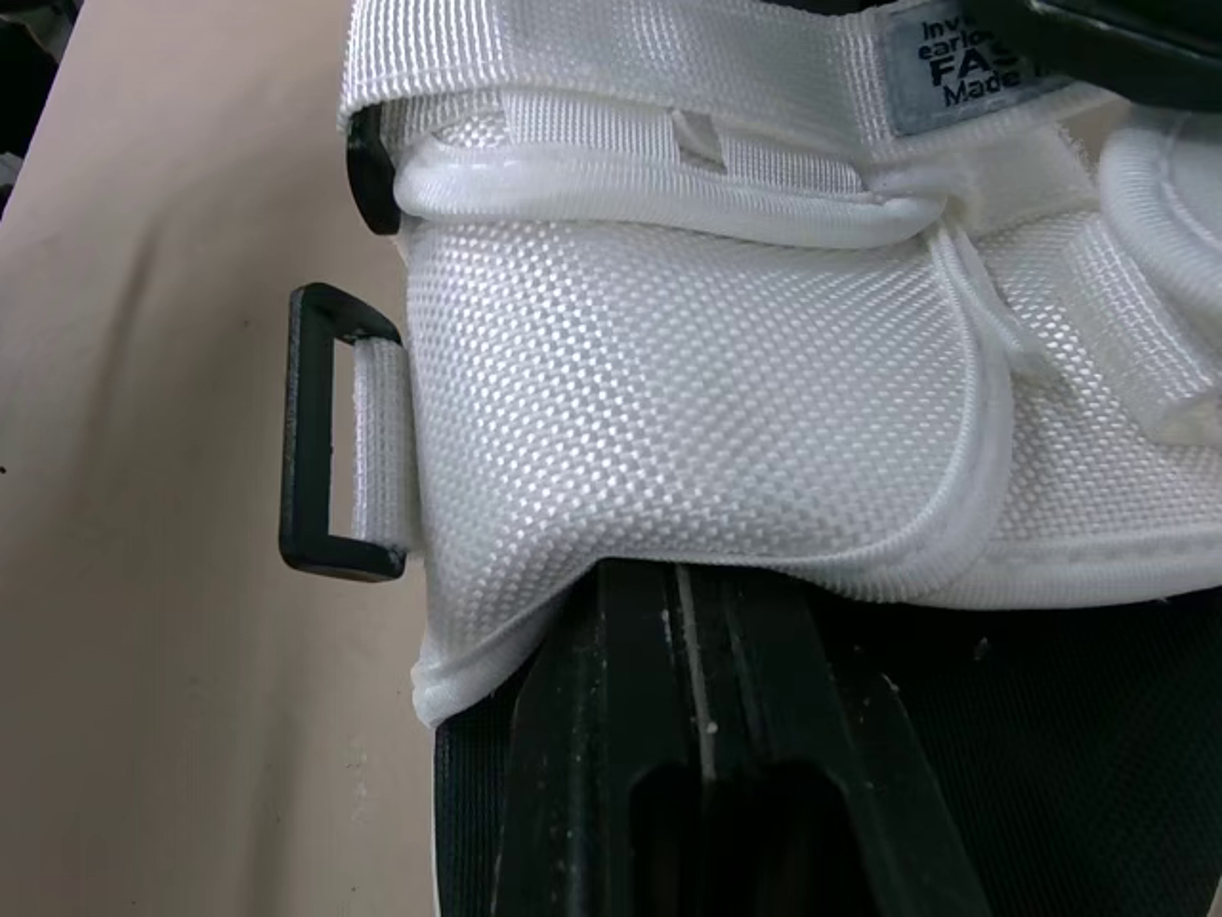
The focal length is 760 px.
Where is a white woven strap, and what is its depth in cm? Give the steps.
Position in the image: (898, 81)
Edge pixels: (346, 81), (1066, 81)
Span in pixels = 1066 − 346 = 720 px
True span ≈ 7.7 cm
Distance from the camera = focal length × true span / span in pixels = 760 × 7.7 / 720 = 8.1 cm
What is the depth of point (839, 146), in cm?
8.1
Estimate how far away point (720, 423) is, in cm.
6.8
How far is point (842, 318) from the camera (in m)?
0.081
